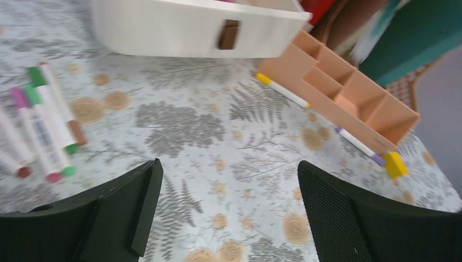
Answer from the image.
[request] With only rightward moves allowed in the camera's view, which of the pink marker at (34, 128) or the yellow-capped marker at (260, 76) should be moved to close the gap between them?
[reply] the pink marker
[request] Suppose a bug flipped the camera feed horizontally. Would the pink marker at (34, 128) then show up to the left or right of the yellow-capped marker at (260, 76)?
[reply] right
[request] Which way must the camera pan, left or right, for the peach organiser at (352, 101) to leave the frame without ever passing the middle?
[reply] left
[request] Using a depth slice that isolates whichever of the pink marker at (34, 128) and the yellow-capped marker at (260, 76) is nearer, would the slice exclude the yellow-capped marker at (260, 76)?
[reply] yes
